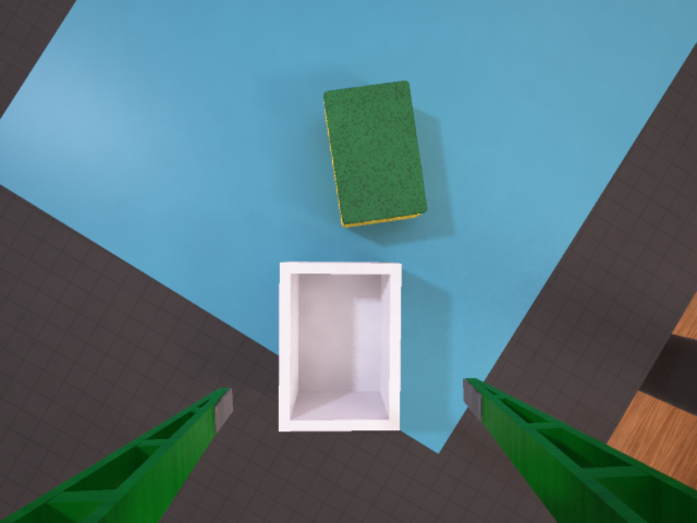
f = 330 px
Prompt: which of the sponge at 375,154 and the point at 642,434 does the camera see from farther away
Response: the point at 642,434

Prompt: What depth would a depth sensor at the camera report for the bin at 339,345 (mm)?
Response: Its depth is about 265 mm.

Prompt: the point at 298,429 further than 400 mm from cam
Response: No.

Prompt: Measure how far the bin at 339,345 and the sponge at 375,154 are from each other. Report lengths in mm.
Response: ~152 mm

